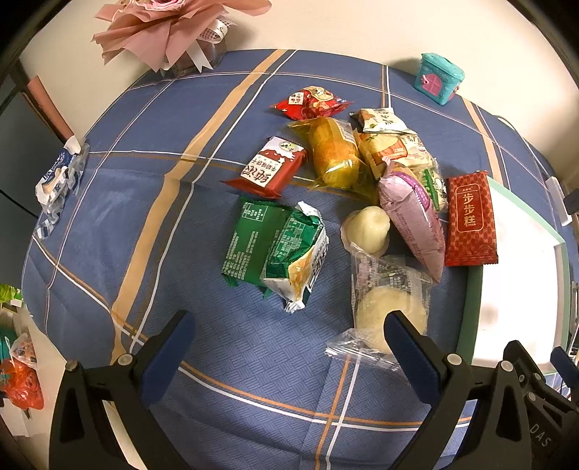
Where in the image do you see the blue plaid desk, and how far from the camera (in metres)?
(145, 203), 0.223 metres

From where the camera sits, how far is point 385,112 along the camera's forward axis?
229 mm

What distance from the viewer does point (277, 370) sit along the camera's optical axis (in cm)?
16.2

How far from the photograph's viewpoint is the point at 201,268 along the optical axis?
0.194 m

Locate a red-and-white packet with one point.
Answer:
[270, 168]

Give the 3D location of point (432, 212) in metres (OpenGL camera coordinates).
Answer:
(0.113, 0.028, -0.146)

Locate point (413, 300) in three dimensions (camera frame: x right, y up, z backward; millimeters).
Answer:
(98, -41, -151)

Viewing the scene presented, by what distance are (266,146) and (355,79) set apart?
248 millimetres

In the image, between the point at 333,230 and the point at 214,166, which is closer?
the point at 333,230

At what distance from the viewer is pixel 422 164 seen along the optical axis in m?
0.192

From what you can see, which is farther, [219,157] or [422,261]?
[219,157]

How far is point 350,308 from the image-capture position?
17.8 centimetres

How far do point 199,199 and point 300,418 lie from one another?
0.232 metres

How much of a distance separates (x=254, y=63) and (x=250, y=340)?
1.569ft

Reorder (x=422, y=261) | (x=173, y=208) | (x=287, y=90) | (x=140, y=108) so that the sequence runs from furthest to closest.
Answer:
(x=140, y=108), (x=287, y=90), (x=173, y=208), (x=422, y=261)

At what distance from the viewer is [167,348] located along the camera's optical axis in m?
0.072

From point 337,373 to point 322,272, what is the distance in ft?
0.289

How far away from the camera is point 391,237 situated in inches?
7.72

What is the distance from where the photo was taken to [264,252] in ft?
0.562
